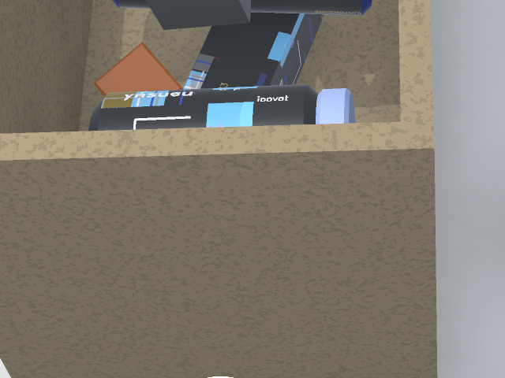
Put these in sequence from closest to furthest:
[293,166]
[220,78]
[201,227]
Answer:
1. [293,166]
2. [201,227]
3. [220,78]

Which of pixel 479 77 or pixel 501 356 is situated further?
pixel 479 77

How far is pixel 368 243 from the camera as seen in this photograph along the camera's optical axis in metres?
0.62

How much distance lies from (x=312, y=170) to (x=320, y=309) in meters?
0.11

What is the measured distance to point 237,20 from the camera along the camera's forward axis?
0.75 m

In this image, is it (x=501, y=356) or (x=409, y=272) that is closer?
(x=409, y=272)

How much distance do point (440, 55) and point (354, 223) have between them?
0.873ft

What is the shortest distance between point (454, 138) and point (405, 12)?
23.7 centimetres

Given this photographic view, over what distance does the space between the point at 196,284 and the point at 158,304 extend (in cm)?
2.5

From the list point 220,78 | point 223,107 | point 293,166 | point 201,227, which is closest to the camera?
point 293,166

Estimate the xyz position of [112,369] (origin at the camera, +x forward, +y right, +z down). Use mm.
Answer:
(730, -65, 84)

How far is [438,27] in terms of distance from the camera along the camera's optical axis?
86.1 cm

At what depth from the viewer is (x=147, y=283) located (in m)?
0.66

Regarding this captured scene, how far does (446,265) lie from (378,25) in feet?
0.50

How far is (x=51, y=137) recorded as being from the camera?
1.904ft

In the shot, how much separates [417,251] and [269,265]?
61mm

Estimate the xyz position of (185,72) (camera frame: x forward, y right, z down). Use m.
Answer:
(0.860, -0.037, -0.064)

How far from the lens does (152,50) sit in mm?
870

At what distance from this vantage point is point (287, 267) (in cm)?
64.0

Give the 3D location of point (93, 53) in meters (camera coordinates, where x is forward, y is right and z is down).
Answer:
(0.873, -0.088, -0.075)

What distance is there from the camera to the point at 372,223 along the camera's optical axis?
60.7 cm

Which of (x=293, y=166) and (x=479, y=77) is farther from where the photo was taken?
(x=479, y=77)

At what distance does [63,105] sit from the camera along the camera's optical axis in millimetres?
813
